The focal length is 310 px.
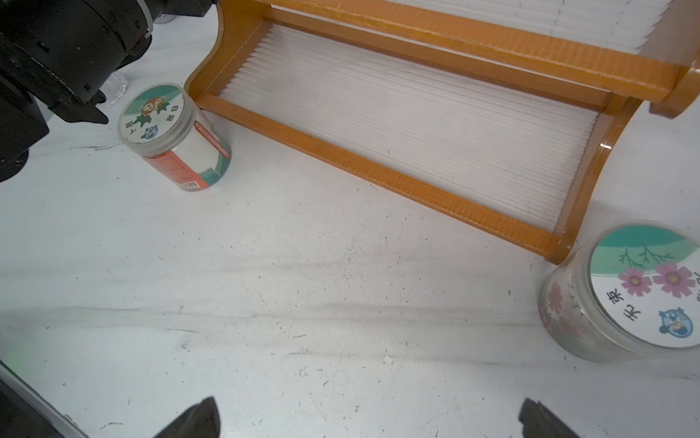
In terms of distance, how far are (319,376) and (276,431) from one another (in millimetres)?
57

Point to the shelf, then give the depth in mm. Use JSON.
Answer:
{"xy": [417, 171], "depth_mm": 358}

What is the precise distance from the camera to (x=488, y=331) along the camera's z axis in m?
0.27

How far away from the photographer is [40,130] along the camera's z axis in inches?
8.44

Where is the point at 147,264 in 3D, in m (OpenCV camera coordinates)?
(-0.240, 0.052, 0.385)

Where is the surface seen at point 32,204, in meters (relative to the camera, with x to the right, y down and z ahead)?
(-0.449, -0.018, 0.472)

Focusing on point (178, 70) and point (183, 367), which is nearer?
point (183, 367)

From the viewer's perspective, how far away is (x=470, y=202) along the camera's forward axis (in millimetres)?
310

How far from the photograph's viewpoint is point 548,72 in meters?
0.19

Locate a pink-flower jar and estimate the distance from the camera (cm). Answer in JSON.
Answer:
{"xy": [654, 292], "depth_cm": 18.4}

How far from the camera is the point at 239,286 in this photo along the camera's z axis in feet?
1.14

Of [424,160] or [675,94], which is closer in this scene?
[675,94]

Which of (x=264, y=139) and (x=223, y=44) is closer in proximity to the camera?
(x=264, y=139)

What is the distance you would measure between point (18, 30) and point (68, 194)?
35.2cm

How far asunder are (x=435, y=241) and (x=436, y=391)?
13.3cm

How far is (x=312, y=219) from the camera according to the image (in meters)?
0.36

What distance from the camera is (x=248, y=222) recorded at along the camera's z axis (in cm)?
37.9

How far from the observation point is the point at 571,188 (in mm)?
306

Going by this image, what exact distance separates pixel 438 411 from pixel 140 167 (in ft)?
1.55
